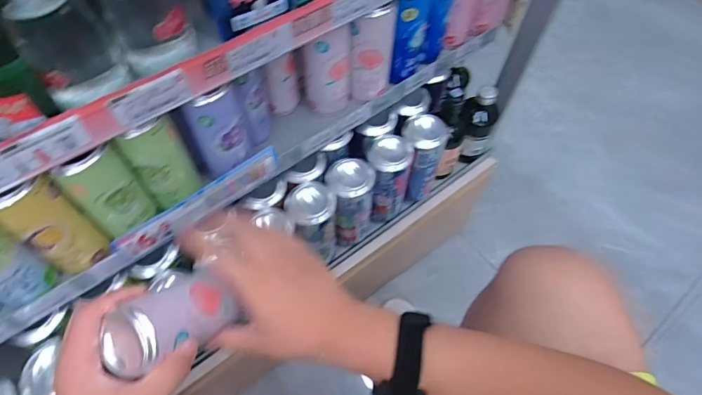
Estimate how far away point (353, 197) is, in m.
0.604
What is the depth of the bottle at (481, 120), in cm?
73.3
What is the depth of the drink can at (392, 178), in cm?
66.4
